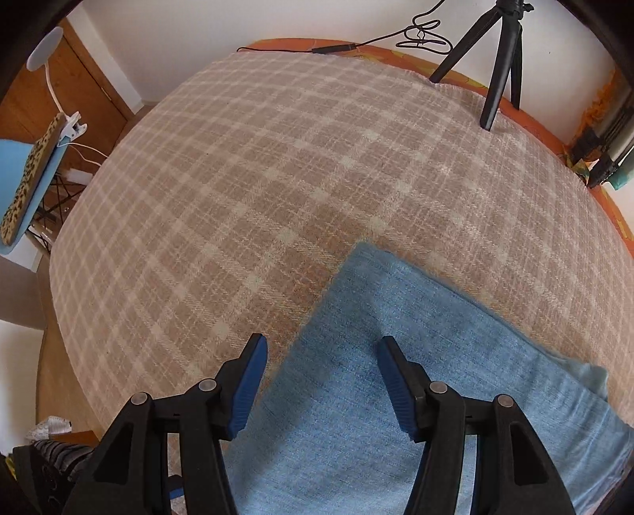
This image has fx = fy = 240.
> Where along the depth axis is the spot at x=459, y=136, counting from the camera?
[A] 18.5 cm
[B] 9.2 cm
A
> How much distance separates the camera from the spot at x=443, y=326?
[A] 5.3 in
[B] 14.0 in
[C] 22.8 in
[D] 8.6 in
A
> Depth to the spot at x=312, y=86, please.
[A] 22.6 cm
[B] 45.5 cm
A
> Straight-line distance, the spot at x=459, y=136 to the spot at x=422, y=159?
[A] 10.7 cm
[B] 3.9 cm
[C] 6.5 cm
C
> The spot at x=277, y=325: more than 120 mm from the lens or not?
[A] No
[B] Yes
B
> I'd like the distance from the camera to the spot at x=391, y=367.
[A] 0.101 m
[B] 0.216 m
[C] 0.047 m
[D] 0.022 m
A
